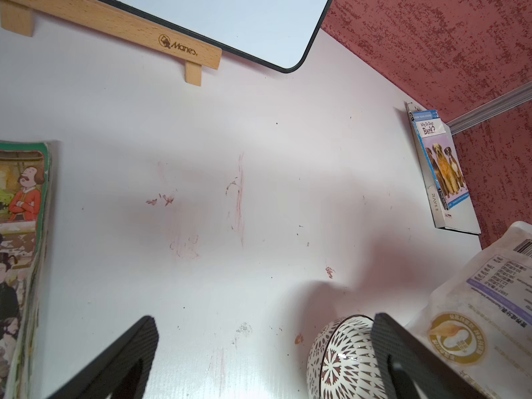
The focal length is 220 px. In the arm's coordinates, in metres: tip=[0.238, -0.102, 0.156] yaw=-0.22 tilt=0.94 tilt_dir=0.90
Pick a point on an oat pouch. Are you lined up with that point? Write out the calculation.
Oat pouch: pixel (500, 311)
Where the gripper would land if lowered vertically: (186, 303)
Offset right in the picture: about 0.228 m
Offset up in the picture: about -0.006 m
Picture right, in the arm's axes = (cos(yaw), sin(yaw)) = (cos(-0.22), sin(-0.22)) = (0.976, -0.218)
Picture up, in the arm's axes = (-sin(yaw), cos(yaw)) = (0.218, 0.976)
Move = offset right * picture right + offset up * picture up = 0.228 * (0.976, -0.218) + (-0.006) * (0.218, 0.976) = (0.221, -0.056) m
New position = tip + move = (0.238, -0.102) + (0.221, -0.056) = (0.459, -0.158) m
Length of the move = sqrt(0.221^2 + (-0.056)^2) = 0.228 m
Lined up (within 0.02 m)? 0.228 >= 0.02, so no
